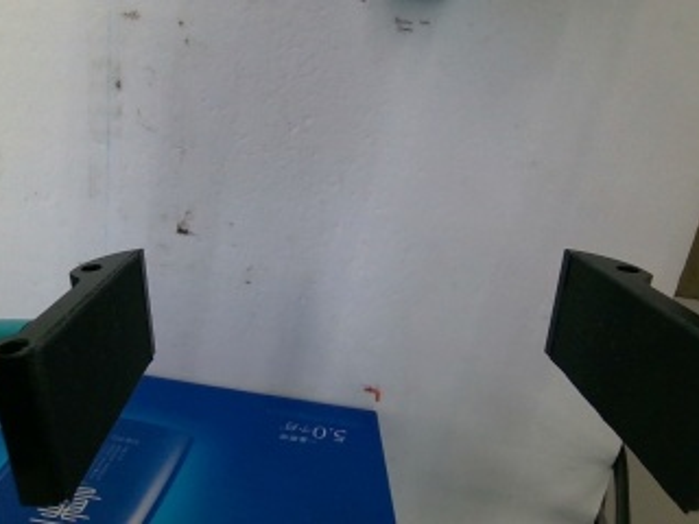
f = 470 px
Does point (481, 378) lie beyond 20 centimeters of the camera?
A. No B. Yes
B
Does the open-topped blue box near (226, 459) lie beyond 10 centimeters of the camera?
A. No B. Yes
B
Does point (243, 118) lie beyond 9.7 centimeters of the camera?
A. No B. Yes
B
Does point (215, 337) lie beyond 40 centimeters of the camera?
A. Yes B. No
B
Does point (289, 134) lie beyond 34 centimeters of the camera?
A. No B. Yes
A
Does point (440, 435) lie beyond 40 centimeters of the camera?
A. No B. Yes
A
